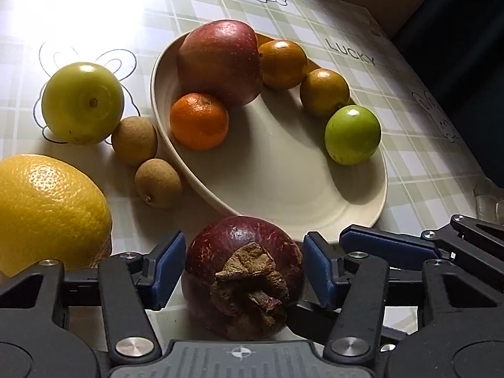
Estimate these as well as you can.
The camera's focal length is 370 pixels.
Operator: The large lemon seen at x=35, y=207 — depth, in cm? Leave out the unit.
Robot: 11.8
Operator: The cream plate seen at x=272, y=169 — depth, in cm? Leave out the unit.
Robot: 26.0
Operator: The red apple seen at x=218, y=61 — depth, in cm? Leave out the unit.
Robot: 22.7
